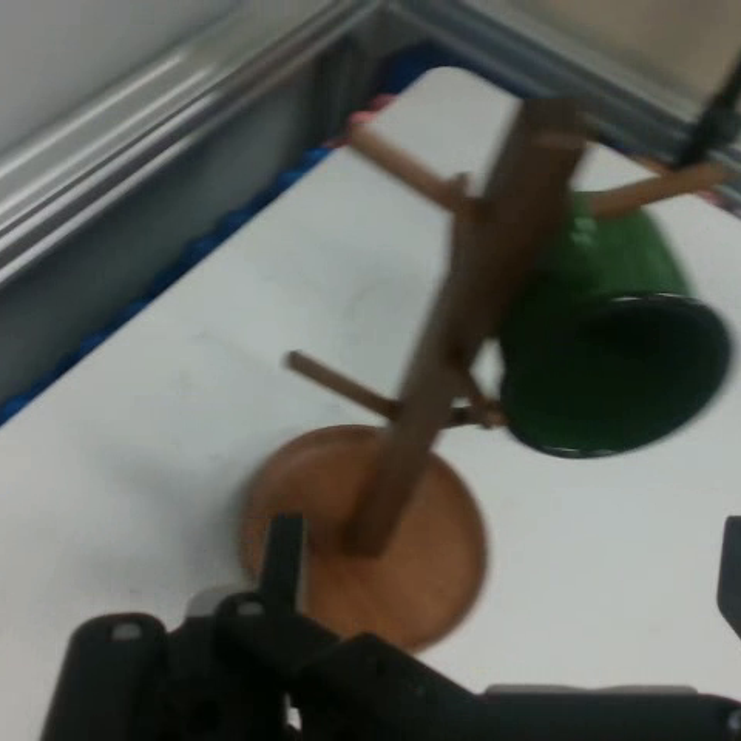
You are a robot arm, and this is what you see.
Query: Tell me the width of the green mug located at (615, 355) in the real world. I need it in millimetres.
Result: 87 mm
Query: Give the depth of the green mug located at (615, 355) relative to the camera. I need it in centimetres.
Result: 40.9 cm
